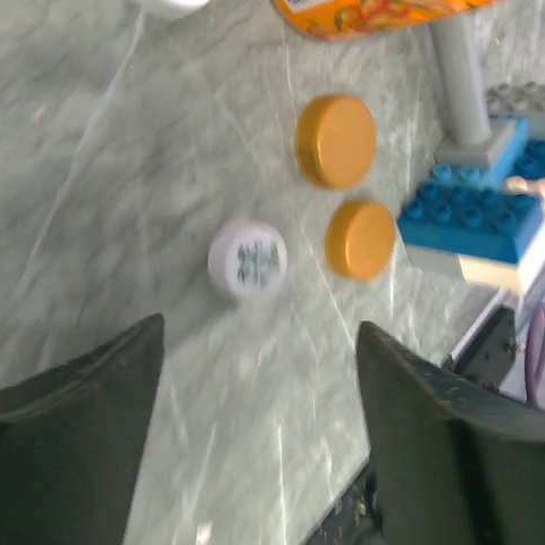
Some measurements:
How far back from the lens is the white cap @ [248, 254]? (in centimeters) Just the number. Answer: 16.9
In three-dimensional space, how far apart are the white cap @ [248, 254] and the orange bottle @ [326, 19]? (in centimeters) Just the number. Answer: 8.8
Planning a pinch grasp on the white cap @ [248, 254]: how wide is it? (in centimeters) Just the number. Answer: 3.2
